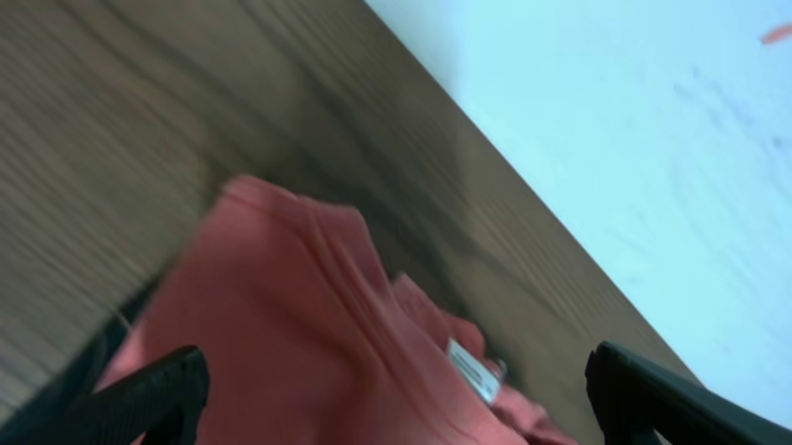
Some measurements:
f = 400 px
Laterally, the small white label lies away from the gripper tips by 4 centimetres to the right.
The Euclidean distance from the gripper fingertips to the orange cloth at [319, 338] is 11 centimetres.
The small white label lies at roughly 19 centimetres from the camera.
